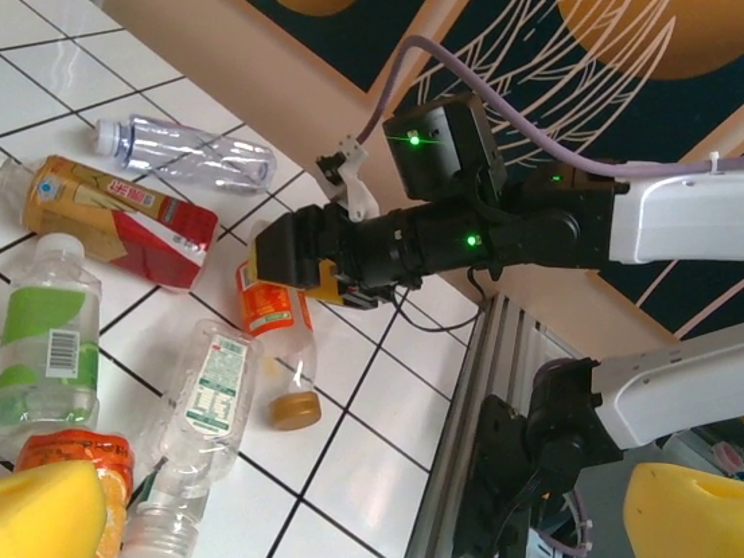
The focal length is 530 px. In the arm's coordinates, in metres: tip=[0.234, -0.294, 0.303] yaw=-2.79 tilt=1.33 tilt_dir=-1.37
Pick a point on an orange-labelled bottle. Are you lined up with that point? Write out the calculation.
Orange-labelled bottle: pixel (272, 319)
Where the gripper would land if lowered vertically: below the picture
Offset right in the picture ~ 0.051 m
Offset up in the picture ~ 0.264 m
Picture right, in the arm's axes = (cos(yaw), sin(yaw)) = (cos(-2.79), sin(-2.79)) = (-0.939, -0.344)
Picture up, in the arm's axes = (-sin(yaw), cos(yaw)) = (0.344, -0.939)
Move = offset right * picture right + offset up * picture up = 0.051 * (-0.939, -0.344) + 0.264 * (0.344, -0.939) = (0.043, -0.265) m
New position = tip + move = (0.234, -0.294) + (0.043, -0.265) = (0.277, -0.559) m
Length of the move = sqrt(0.043**2 + (-0.265)**2) = 0.268 m
Lined up (within 0.02 m)? 0.268 >= 0.02, so no
